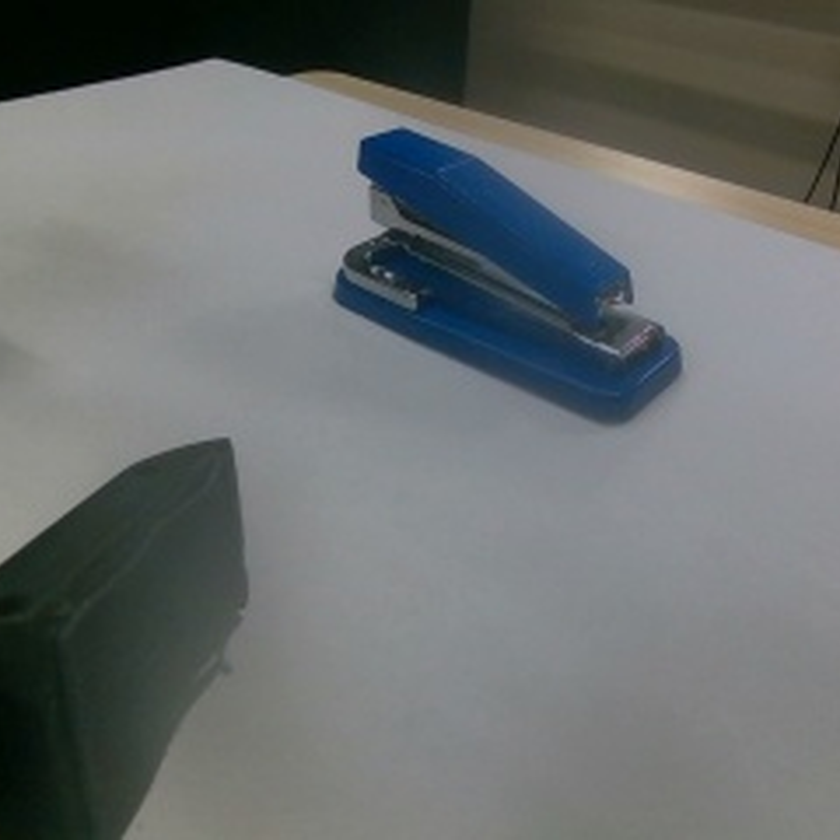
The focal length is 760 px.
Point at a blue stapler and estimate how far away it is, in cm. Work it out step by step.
Location: (477, 278)
Edges: (372, 215), (675, 352)
Apparent size = sqrt((675 - 372)^2 + (352 - 215)^2) = 333 px
Physical size: about 12.7 cm
Distance = focal length * physical size / apparent size = 760 * 12.7 / 333 = 29.0 cm
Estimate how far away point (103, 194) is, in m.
0.37
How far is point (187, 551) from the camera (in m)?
0.08
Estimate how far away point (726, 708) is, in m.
0.17
